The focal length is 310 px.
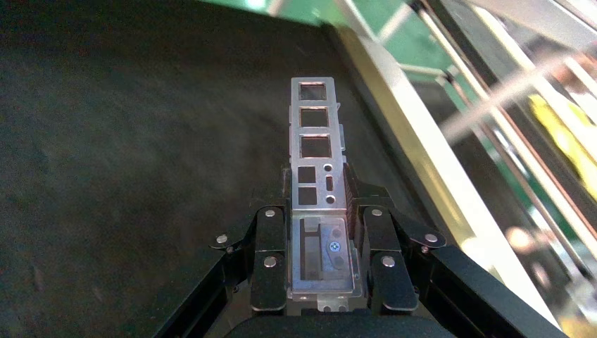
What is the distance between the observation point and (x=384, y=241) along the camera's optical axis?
0.107 m

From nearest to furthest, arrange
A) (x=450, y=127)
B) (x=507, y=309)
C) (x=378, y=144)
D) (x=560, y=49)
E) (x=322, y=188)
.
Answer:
1. (x=507, y=309)
2. (x=322, y=188)
3. (x=378, y=144)
4. (x=560, y=49)
5. (x=450, y=127)

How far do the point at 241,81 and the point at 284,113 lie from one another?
0.048 m

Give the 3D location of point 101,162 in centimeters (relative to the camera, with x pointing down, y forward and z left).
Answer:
(-0.6, 18.2, 11.8)

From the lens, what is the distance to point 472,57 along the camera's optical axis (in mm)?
1061

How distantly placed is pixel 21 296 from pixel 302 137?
15.4cm

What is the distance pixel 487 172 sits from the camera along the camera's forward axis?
1.349 metres

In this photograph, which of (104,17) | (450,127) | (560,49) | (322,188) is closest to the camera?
(322,188)

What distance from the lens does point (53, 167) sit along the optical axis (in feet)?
0.550

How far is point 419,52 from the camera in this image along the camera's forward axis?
162.8cm

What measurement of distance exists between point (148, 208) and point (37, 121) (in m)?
0.079

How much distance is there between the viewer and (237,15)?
0.318 meters

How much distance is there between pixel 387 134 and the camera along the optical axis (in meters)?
0.354

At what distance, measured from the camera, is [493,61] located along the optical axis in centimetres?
104.8

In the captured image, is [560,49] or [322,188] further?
[560,49]

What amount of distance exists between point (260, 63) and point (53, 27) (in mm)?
162

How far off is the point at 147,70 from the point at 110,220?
0.121 m

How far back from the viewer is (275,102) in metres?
0.288

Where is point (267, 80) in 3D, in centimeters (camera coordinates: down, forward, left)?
(-8.9, 29.6, 3.0)

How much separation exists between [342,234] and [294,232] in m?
0.023

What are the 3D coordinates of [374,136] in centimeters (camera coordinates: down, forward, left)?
(-4.1, 34.1, -8.4)

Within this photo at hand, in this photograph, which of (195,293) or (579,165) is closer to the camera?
(195,293)

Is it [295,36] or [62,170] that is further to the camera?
[295,36]
